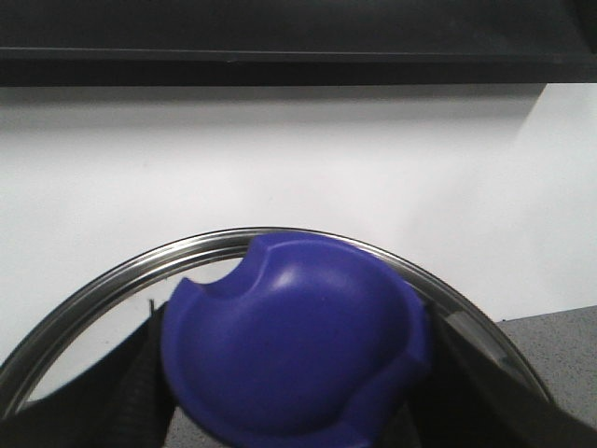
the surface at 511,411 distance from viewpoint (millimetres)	70
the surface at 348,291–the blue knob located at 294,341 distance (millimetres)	19
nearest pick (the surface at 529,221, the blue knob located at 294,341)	blue knob located at 294,341
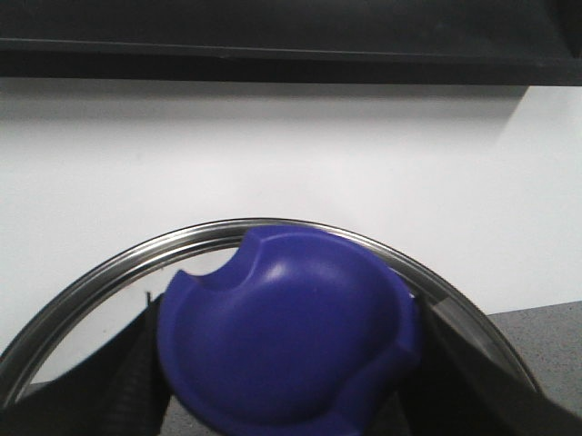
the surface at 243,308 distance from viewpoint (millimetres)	109
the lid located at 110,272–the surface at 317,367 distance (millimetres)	96
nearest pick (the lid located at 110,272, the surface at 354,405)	surface at 354,405
